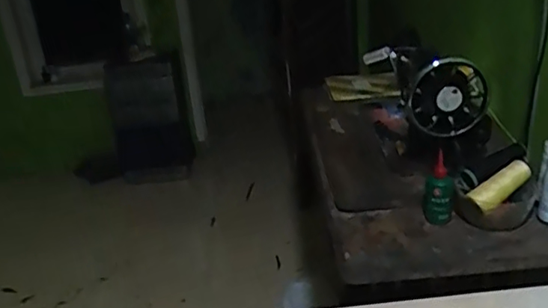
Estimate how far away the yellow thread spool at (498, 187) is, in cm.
88.9
